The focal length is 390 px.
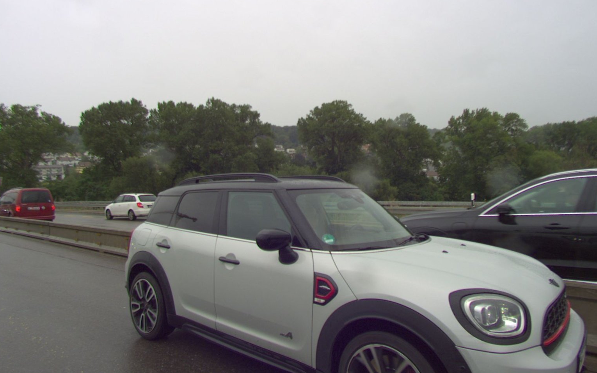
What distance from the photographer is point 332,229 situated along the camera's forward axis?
13.9 ft

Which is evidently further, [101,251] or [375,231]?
[101,251]

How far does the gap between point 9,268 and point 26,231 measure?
6870 millimetres

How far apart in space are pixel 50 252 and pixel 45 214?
30.8 ft

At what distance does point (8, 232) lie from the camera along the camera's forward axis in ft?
49.5

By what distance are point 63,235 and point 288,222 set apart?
961 cm

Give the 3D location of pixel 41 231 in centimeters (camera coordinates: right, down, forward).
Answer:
(-851, 145, 1270)

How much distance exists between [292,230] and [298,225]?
0.22 metres

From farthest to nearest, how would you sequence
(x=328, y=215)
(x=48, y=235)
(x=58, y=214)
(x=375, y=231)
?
(x=58, y=214) → (x=48, y=235) → (x=328, y=215) → (x=375, y=231)

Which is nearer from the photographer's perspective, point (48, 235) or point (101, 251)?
point (101, 251)

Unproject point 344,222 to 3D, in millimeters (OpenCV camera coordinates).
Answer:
(497, 373, 4150)

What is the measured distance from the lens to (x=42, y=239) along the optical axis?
12388 mm

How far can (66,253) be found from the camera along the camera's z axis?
965cm

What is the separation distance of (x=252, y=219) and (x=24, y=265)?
6.52m

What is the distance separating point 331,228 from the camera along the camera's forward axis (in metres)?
4.13

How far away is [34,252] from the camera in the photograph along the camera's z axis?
9.92 meters

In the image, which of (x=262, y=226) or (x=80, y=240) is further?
(x=80, y=240)

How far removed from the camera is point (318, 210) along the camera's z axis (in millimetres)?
4249

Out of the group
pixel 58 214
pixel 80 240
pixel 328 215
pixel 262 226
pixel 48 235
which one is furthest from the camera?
pixel 58 214

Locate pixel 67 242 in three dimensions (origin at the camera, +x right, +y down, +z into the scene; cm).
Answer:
(-658, 156, 1097)

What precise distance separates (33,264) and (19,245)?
4272 mm

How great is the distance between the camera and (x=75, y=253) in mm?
9791

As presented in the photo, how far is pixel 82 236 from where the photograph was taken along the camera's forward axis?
34.2ft
